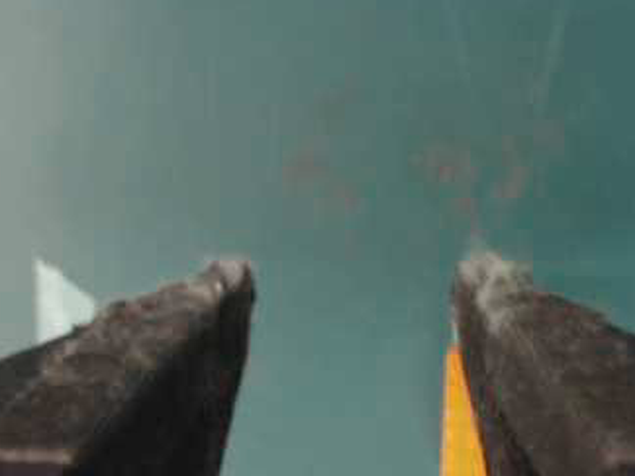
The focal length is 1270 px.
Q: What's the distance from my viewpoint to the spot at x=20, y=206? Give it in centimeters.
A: 26.5
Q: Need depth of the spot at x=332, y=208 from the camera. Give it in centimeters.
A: 25.8
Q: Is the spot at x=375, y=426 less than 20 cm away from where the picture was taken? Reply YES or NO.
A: NO
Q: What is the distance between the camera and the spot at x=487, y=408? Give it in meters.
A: 0.143
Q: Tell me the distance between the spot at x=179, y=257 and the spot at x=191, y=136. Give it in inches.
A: 1.0
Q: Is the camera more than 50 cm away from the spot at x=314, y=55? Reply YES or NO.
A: NO
